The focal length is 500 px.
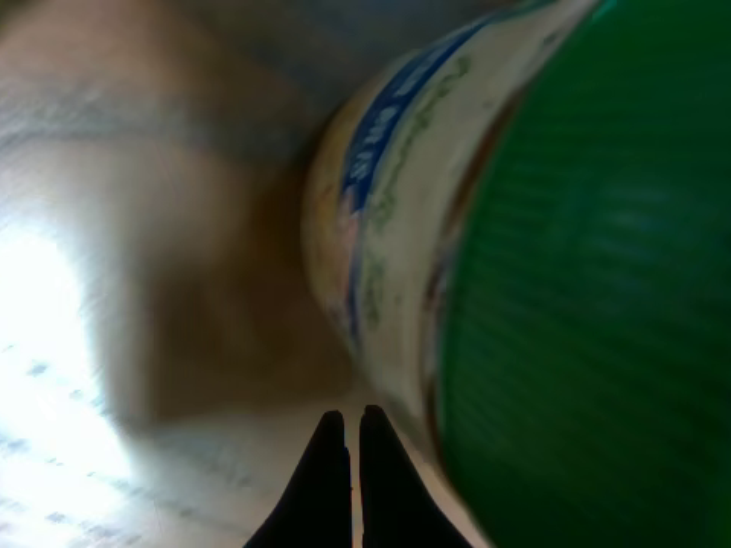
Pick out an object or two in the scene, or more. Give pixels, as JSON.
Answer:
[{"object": "green-capped jar", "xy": [577, 261]}]

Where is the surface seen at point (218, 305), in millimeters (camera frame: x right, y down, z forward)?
(-29, 6, 96)

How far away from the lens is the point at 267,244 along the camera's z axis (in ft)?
0.316

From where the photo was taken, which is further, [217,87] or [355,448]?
[355,448]

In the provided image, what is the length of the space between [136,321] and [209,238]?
0.021 metres

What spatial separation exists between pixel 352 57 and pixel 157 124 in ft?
0.124

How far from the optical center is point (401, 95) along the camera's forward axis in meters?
0.070

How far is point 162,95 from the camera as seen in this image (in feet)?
0.275

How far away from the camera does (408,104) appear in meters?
0.067

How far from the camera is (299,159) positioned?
9.4 cm

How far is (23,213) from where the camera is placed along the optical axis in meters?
0.082

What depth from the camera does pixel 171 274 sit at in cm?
9.2

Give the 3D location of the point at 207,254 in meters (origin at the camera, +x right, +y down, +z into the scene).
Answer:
(-0.030, -0.004, 0.093)

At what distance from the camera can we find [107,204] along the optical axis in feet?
0.280

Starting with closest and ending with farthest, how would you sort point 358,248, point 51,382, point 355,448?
point 358,248 < point 51,382 < point 355,448

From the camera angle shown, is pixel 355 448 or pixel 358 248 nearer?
pixel 358 248

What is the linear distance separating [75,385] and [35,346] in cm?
1.0
